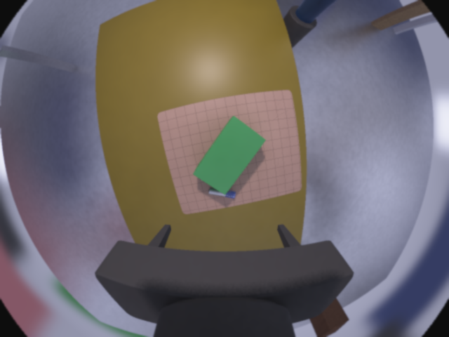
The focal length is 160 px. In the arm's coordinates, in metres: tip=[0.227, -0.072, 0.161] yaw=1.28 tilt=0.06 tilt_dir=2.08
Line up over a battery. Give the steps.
Battery: pixel (229, 194)
Going straight down, the gripper lands at: (219, 167)
Gap right in the picture ≈ 0.022 m
Gap up in the picture ≈ -0.082 m
Picture right, in the arm's axes = (cos(yaw), sin(yaw)) = (cos(1.28), sin(1.28)) = (0.287, 0.958)
Picture up, in the arm's axes = (-sin(yaw), cos(yaw)) = (-0.958, 0.287)
Move = gap right * picture right + gap up * picture up = 0.022 * (0.287, 0.958) + (-0.082) * (-0.958, 0.287) = (0.085, -0.002) m
New position = tip + move = (0.227, -0.072) + (0.085, -0.002) = (0.312, -0.074) m
Length of the move = sqrt(0.085^2 + (-0.002)^2) = 0.085 m
Lined up before the move (within 0.02 m)? 0.085 >= 0.02, so no
